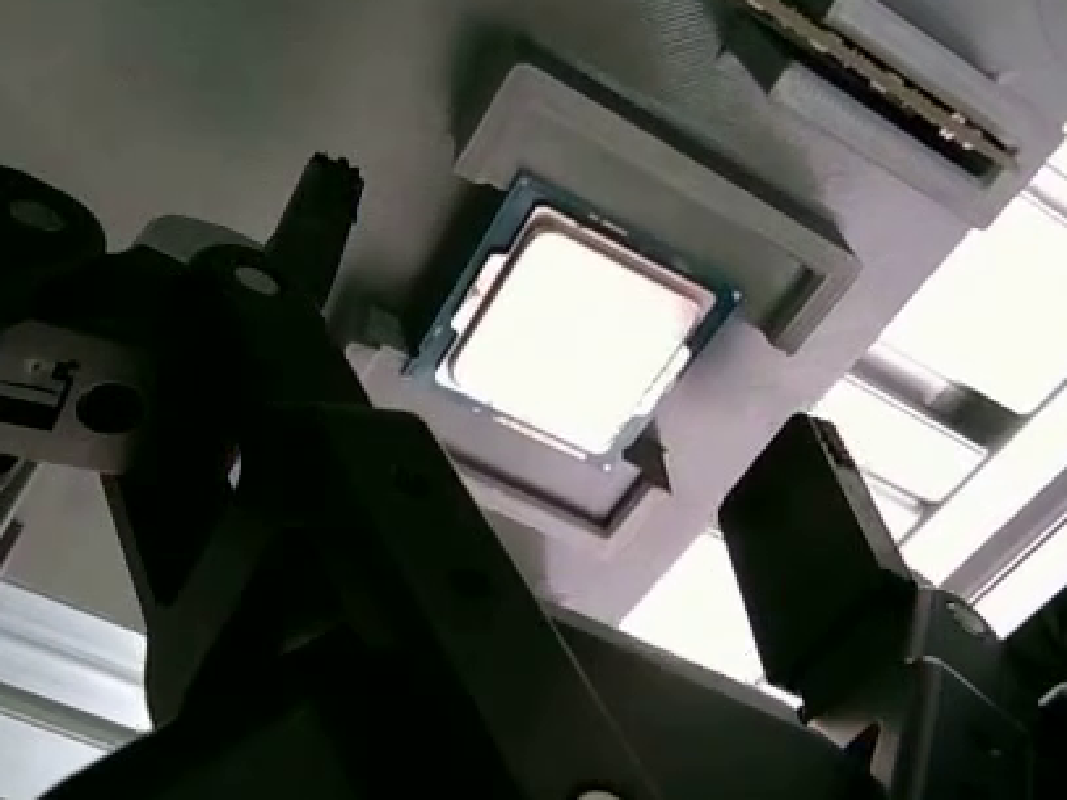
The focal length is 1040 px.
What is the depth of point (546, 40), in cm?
14.2
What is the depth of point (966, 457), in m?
0.190
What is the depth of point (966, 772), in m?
0.086
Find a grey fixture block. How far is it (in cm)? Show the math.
Position in the image: (549, 127)
Edges: (486, 107), (839, 297)
Apparent span = √((839 − 486)² + (297 − 107)²) = 401 px
Actual span ≈ 5.8 cm
Distance = focal length × actual span / apparent span = 1040 × 5.8 / 401 = 15.0 cm
